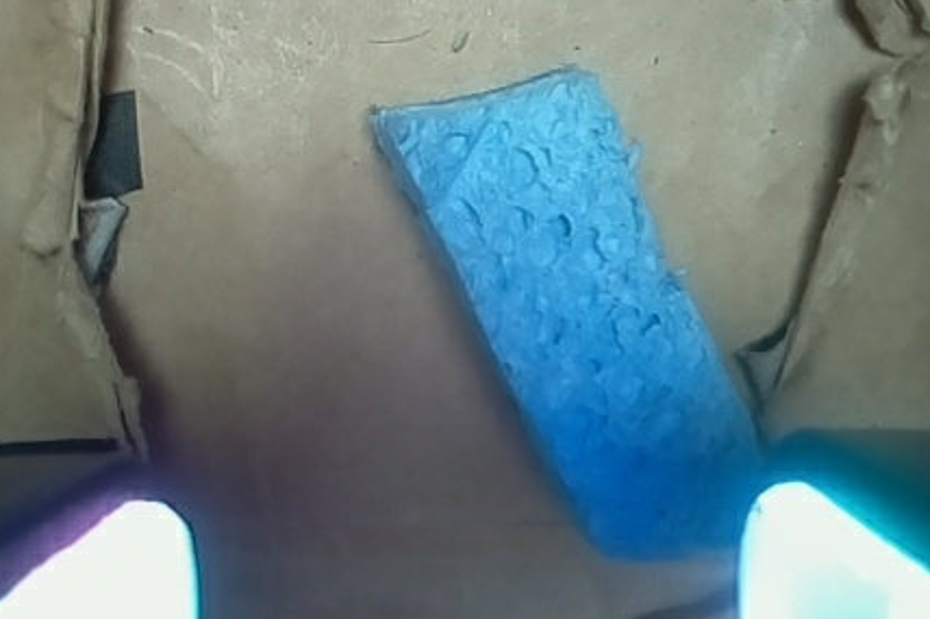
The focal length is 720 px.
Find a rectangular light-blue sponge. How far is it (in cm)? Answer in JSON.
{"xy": [518, 174], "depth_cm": 8.5}
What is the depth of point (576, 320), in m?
0.09
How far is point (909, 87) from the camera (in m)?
0.10
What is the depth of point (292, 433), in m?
0.10
